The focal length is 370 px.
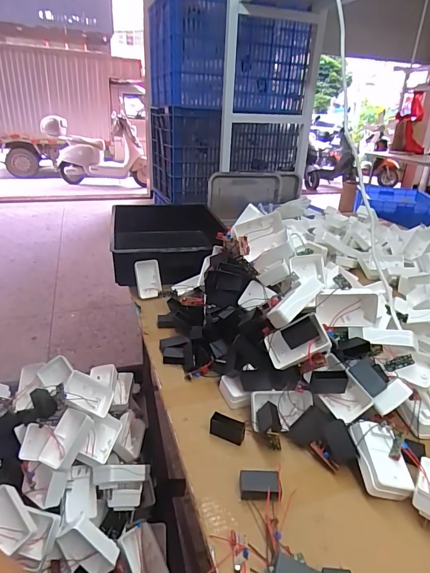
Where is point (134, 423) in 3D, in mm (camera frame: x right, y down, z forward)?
(-167, 283, 772)

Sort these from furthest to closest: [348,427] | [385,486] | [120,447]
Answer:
1. [120,447]
2. [348,427]
3. [385,486]

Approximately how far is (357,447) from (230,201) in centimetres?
125.7

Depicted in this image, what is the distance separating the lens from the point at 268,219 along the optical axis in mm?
702

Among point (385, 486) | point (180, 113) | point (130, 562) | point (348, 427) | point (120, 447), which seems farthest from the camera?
point (180, 113)

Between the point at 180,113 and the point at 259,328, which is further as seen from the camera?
the point at 180,113

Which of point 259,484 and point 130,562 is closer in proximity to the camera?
point 259,484

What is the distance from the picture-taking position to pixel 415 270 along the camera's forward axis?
101.6 centimetres

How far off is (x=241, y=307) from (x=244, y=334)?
0.057 m

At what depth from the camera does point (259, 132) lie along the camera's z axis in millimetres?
1634

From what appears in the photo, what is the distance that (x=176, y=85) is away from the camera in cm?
147.4

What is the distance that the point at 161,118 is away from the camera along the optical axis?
1.601m

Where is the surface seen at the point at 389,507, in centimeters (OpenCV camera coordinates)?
(21.0, 26.7, 45.6)

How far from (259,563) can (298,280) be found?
1.175ft

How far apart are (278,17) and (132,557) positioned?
1664mm

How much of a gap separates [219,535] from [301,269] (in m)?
0.407

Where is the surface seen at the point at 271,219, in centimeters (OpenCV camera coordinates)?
(10.8, -12.8, 70.3)

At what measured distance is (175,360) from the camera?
0.676 metres

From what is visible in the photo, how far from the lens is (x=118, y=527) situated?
63.5cm

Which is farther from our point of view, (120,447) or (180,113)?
(180,113)

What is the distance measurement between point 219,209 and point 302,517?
136.7 cm

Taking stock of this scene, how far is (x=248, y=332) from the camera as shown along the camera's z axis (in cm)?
59.7

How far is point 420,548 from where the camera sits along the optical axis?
1.370ft
